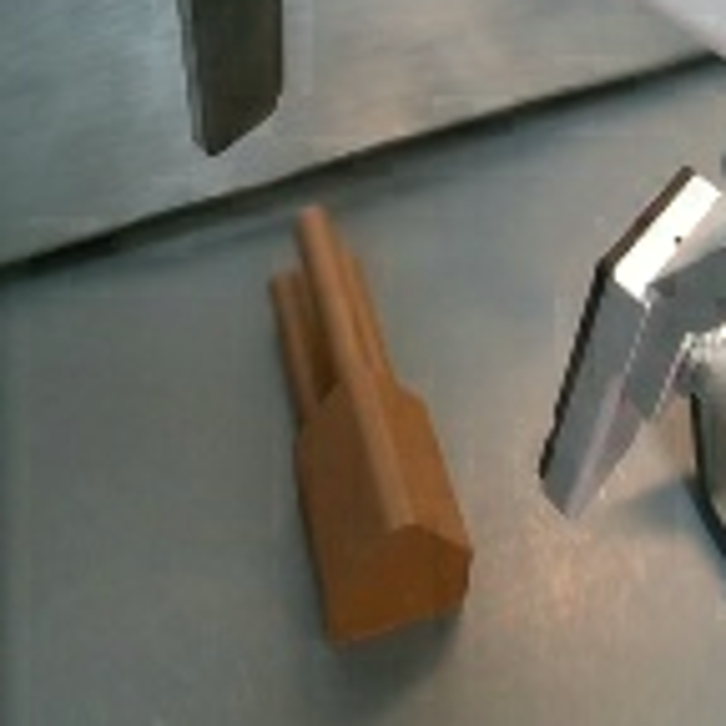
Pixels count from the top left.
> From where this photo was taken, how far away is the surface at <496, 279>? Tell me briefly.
The camera depth at the surface at <496, 279> is 28.6 cm.
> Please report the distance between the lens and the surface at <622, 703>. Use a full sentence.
From the look of it, the surface at <622, 703> is 20.4 cm from the camera.
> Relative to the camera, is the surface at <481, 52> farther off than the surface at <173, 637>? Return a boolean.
True
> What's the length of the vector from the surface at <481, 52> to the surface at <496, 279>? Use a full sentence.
distance from the surface at <481, 52> to the surface at <496, 279> is roughly 7.7 cm
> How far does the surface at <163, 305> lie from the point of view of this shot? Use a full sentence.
Seen from the camera, the surface at <163, 305> lies at a depth of 28.2 cm.
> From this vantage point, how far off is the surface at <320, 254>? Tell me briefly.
The depth of the surface at <320, 254> is 24.7 cm.
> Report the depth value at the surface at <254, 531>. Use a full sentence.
The z-distance from the camera to the surface at <254, 531> is 23.2 cm.
